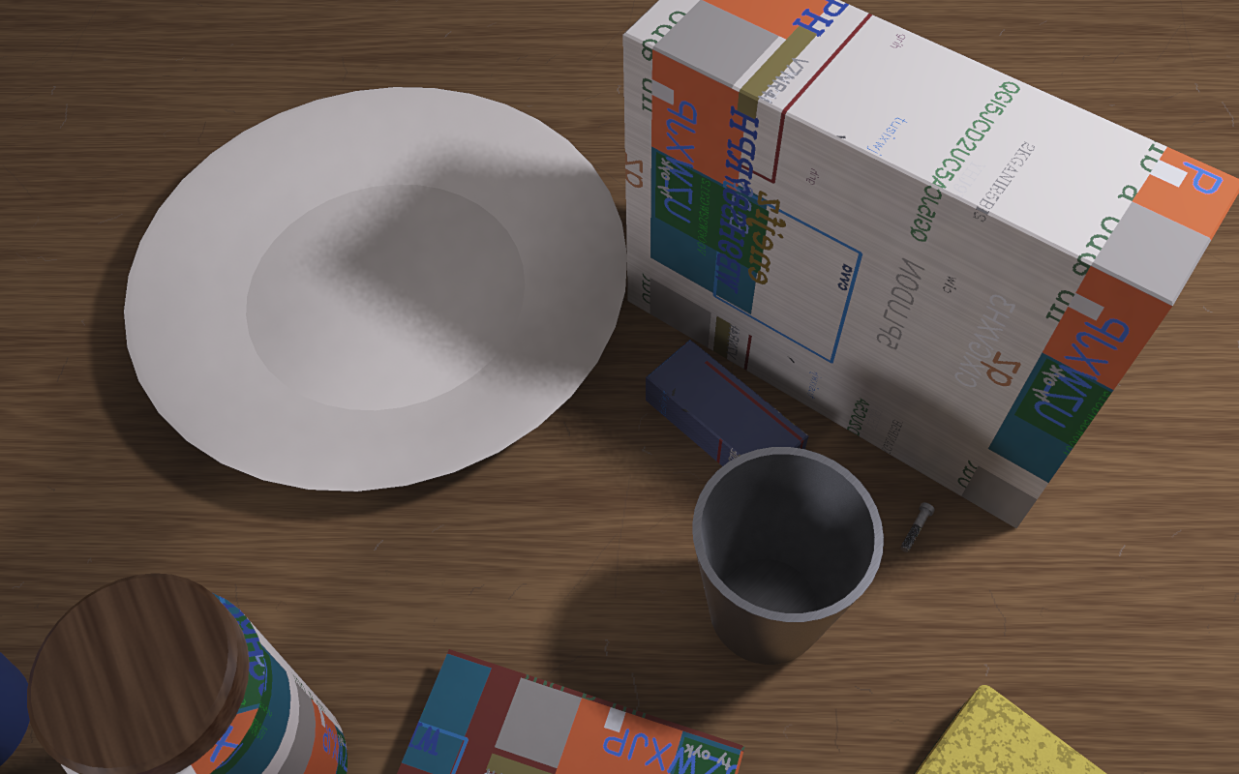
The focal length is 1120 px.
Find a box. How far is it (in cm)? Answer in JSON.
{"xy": [716, 406], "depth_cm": 48.5}
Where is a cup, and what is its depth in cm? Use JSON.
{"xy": [783, 550], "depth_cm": 45.9}
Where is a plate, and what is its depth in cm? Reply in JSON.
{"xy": [376, 288], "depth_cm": 54.3}
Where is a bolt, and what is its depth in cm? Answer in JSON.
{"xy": [917, 525], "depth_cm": 47.3}
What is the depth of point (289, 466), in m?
0.475
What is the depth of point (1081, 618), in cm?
45.6
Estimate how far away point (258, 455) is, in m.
0.479
